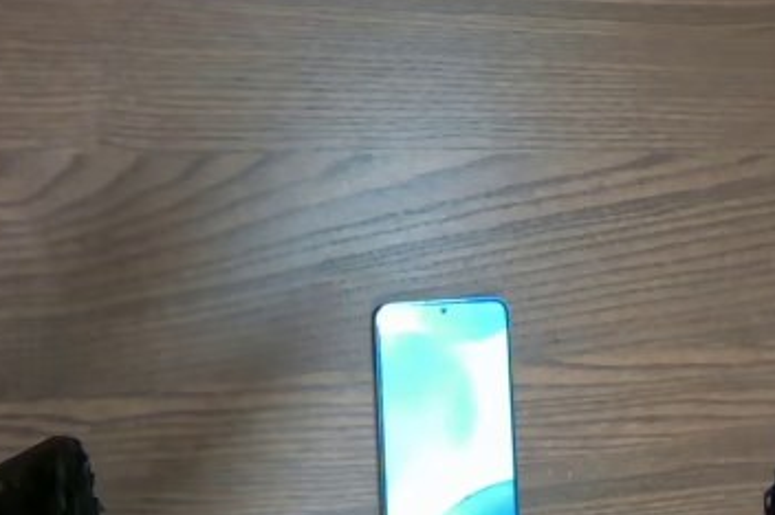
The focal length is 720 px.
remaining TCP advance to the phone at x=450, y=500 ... 8.4 inches
